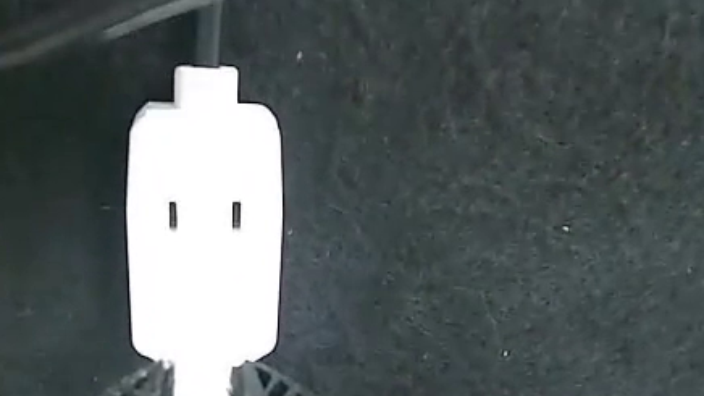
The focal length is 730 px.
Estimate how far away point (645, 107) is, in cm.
15.4
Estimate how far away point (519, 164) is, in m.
0.157
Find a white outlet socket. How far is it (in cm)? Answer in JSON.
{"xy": [205, 225], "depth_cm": 13.4}
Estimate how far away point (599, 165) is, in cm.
15.9
